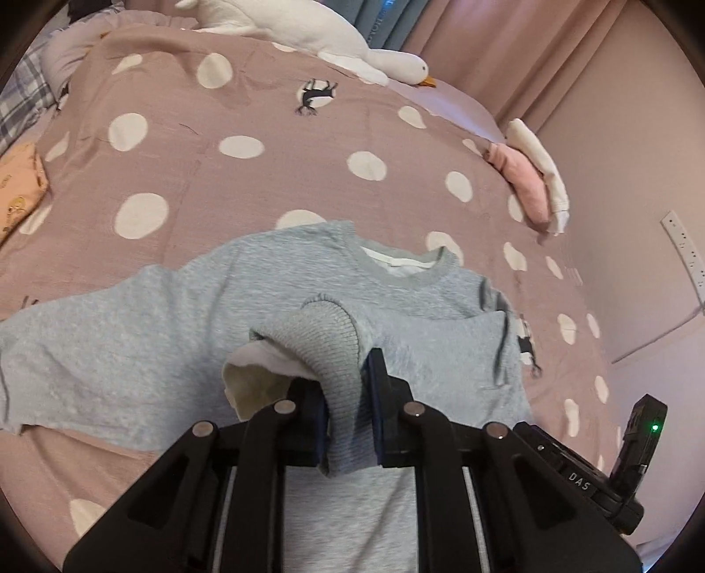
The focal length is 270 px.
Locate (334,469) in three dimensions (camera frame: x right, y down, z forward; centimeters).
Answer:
(-0.8, 7.5, 9.4)

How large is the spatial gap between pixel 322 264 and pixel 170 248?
0.157 metres

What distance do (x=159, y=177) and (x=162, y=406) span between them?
10.41 inches

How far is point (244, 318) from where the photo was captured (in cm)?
21.1

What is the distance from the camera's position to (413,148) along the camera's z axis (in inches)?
17.73

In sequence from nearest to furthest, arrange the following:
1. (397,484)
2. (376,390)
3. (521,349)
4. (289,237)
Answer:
(376,390), (397,484), (289,237), (521,349)

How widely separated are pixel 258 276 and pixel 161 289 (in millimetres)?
91

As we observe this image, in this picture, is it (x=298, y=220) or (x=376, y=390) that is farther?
(x=298, y=220)

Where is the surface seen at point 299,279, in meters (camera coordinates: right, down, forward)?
(-0.051, -0.009, 0.254)

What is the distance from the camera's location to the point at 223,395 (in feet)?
0.559

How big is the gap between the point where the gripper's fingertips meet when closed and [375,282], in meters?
0.163

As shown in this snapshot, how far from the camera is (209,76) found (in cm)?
29.5

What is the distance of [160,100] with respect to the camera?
26.4 cm

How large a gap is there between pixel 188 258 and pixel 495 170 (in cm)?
62.7

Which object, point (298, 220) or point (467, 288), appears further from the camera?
point (467, 288)

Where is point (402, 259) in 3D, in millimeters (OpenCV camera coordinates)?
(59, -35, 319)

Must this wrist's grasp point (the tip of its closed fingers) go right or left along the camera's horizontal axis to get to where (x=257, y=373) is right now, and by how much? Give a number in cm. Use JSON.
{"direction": "left", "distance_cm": 4.2}

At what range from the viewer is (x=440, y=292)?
311 millimetres

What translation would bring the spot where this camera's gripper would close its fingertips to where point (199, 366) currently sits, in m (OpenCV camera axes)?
(-0.114, 0.023, 0.043)

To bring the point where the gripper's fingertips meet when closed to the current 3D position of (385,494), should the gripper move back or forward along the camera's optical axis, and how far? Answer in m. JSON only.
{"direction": "forward", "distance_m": 0.038}

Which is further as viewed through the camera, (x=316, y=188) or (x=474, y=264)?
(x=474, y=264)

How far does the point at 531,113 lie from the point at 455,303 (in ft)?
4.741

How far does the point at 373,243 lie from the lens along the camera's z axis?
31.8 centimetres

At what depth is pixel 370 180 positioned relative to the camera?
39.2cm

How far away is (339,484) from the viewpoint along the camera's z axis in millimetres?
165

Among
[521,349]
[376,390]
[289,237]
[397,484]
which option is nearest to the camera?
[376,390]

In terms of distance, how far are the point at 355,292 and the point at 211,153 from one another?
27.4cm
